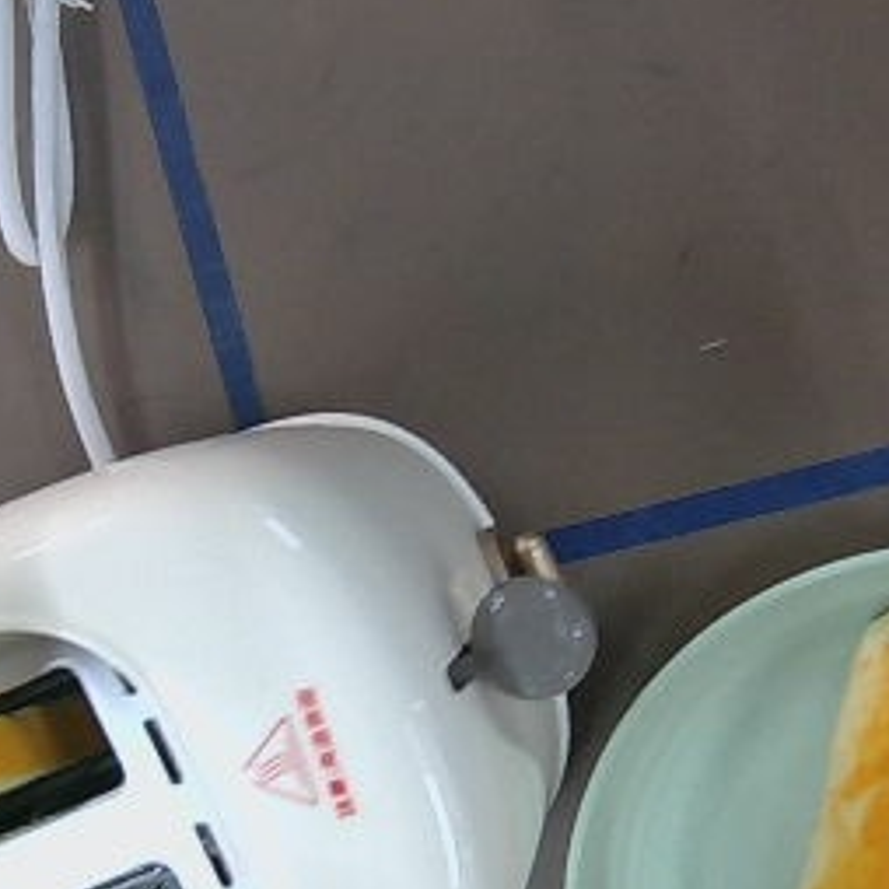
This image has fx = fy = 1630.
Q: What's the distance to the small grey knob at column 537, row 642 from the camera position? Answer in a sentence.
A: The camera is 12.3 inches from the small grey knob at column 537, row 642.
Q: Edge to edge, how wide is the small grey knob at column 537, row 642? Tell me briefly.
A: roughly 1.0 inches
